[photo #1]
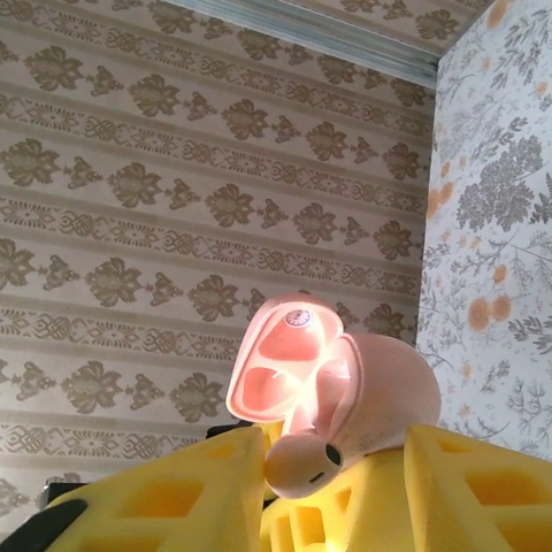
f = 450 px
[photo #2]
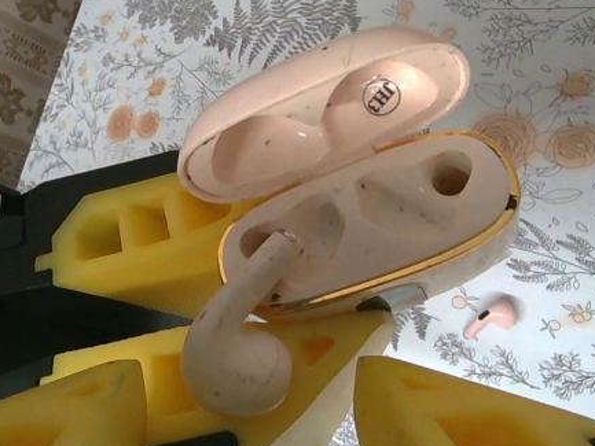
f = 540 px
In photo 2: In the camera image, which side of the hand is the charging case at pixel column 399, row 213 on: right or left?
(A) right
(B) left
A
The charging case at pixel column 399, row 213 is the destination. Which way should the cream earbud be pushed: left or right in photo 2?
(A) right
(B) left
A
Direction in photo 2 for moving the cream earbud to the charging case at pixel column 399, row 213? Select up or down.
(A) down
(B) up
B
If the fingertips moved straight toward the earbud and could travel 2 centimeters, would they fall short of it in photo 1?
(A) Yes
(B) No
B
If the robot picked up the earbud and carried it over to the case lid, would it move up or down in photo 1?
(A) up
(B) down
A
